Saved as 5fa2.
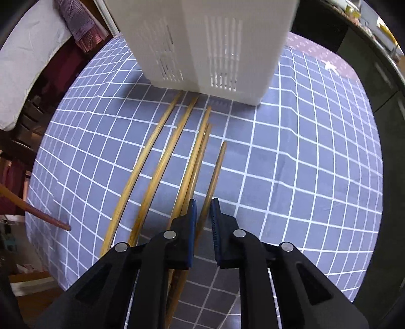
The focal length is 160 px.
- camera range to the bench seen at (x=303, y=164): 5.1 inches.
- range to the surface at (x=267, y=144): 5.4 inches.
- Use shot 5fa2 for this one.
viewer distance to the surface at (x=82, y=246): 5.0 inches.
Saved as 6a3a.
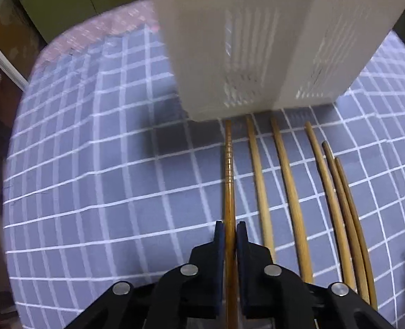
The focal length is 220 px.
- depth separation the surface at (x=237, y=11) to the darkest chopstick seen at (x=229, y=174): 2.7 inches.
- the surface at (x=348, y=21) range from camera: 3.0 inches.
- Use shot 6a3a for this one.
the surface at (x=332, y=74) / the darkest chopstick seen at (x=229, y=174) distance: 4.1 inches.
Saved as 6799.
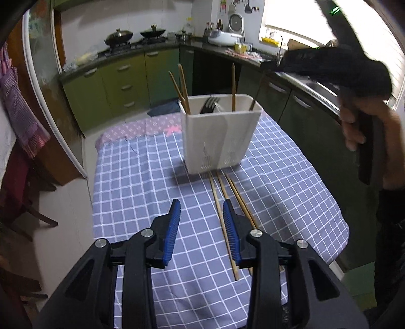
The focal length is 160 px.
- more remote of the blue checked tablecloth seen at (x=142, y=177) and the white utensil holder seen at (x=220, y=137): The blue checked tablecloth.
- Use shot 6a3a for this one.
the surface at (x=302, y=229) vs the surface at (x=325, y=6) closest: The surface at (x=325, y=6).
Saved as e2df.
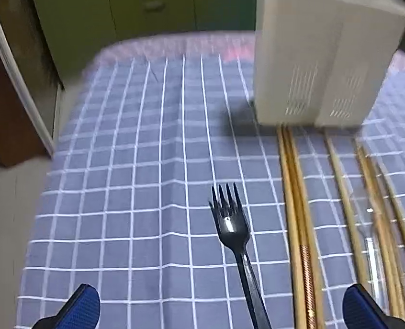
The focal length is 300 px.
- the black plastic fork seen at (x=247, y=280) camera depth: 8.1 inches.
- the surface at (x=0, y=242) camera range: 40.9 inches.
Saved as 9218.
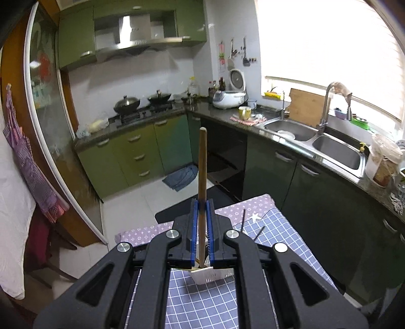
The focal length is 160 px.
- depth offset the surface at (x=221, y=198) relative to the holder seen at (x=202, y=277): 50.7 inches.
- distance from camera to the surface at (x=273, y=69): 45.6 inches.
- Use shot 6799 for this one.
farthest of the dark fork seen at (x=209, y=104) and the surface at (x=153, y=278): The dark fork seen at (x=209, y=104).
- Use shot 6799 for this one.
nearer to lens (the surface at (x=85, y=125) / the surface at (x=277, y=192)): The surface at (x=277, y=192).
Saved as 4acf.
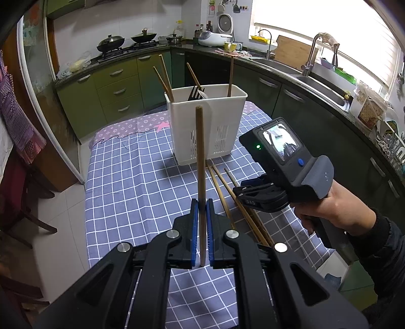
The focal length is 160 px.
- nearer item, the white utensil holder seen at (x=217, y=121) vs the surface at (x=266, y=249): The surface at (x=266, y=249).
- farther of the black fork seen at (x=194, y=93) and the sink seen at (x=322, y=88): The sink.
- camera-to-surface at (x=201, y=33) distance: 45.2 inches.
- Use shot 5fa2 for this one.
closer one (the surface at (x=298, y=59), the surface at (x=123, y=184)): The surface at (x=123, y=184).
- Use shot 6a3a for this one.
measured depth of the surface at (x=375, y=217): 4.9 inches.
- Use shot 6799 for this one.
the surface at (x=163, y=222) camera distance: 3.5 inches.
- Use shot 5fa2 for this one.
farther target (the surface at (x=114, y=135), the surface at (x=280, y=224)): The surface at (x=114, y=135).
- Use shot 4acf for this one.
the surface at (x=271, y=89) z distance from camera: 30.4 inches.
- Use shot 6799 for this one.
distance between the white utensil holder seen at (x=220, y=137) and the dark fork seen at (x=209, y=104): 2.7 inches.
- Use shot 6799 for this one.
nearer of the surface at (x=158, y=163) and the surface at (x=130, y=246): The surface at (x=130, y=246).
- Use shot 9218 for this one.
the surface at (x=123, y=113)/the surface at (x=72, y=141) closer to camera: The surface at (x=72, y=141).
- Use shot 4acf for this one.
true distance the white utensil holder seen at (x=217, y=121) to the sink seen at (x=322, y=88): 42.0 inches.
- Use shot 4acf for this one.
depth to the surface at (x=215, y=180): 12.7 inches.
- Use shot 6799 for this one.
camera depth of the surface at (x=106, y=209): 11.0 inches.
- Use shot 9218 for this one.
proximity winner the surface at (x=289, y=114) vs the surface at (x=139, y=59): The surface at (x=289, y=114).
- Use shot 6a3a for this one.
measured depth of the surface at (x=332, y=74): 4.9 inches.
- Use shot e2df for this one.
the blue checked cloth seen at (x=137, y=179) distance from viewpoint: 11.1 inches.
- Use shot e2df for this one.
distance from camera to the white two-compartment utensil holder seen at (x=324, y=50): 9.6 inches.
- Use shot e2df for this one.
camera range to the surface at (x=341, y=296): 7.6 inches.
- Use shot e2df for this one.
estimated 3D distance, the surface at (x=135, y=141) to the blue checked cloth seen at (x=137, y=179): 2.1 inches.
